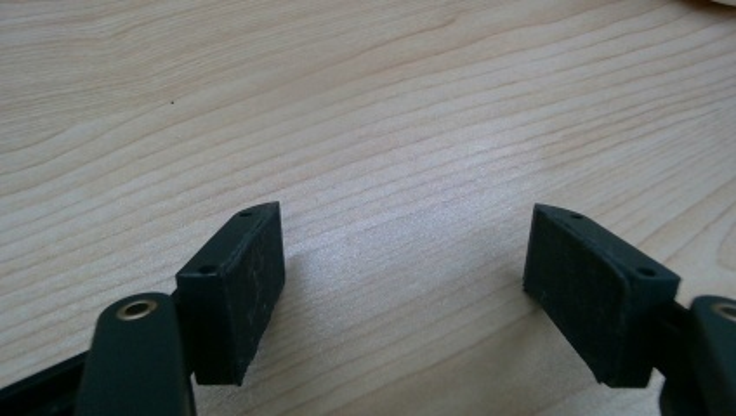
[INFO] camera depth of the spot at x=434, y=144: 12.9cm
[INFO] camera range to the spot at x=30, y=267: 10.7cm
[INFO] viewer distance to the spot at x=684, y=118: 13.5cm
